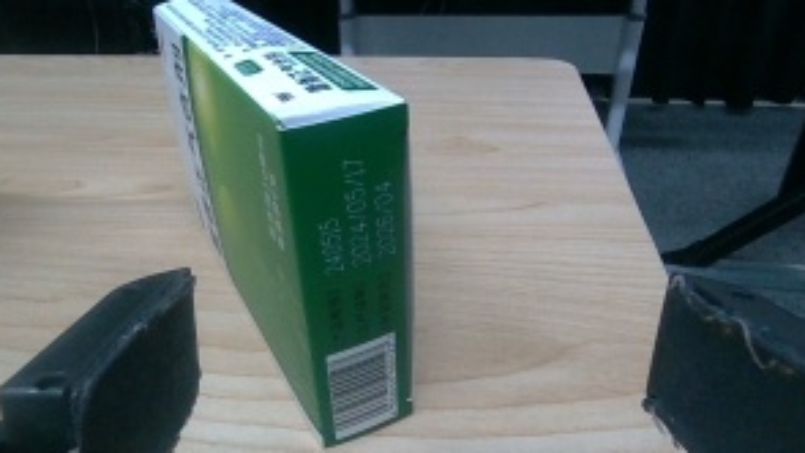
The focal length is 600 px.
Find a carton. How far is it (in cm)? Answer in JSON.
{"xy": [293, 197], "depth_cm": 11.8}
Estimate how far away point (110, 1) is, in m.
1.662
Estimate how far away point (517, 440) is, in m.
0.162
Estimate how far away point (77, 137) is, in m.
0.361
